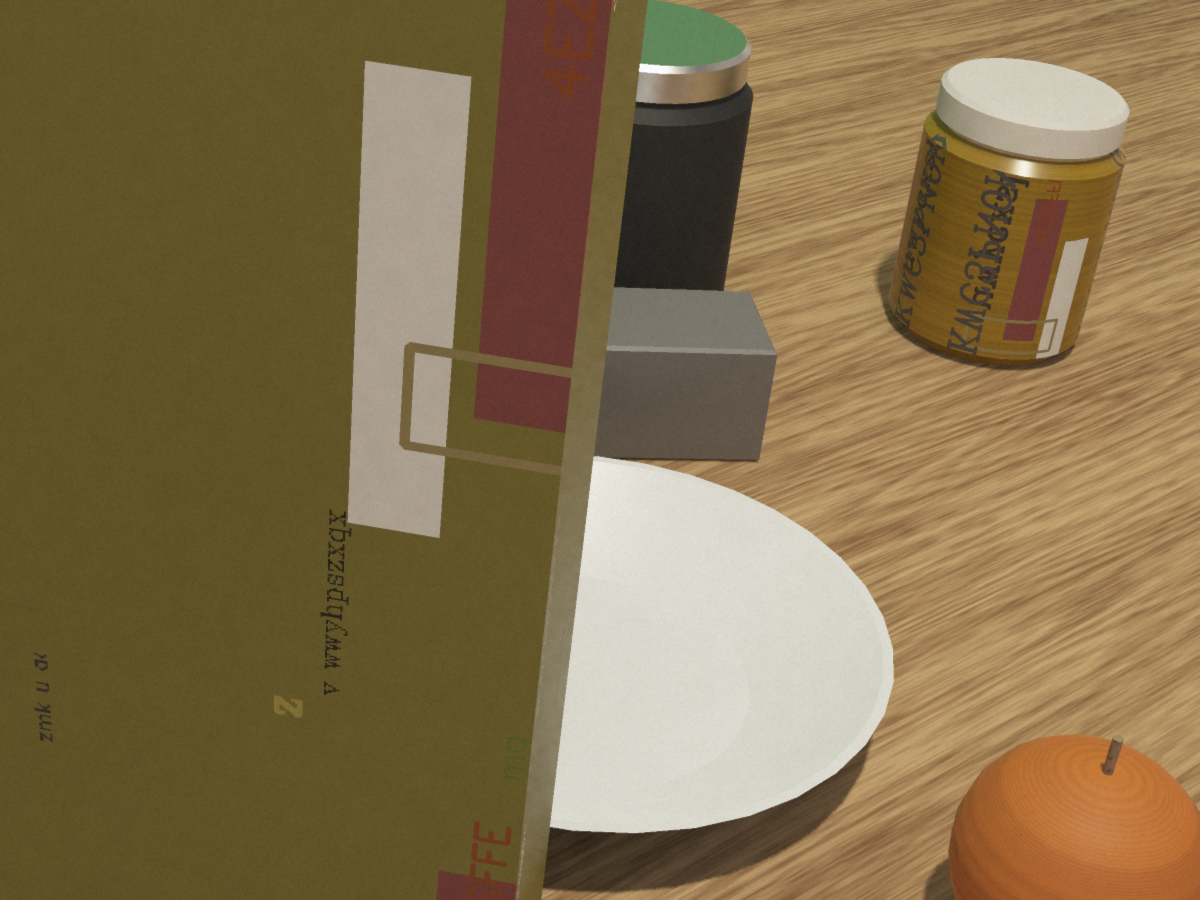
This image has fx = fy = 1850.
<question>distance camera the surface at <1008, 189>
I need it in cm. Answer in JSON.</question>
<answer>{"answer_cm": 67.9}</answer>
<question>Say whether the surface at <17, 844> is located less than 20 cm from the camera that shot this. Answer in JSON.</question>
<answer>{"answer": false}</answer>
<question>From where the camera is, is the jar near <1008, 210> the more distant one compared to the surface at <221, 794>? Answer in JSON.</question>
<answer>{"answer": true}</answer>
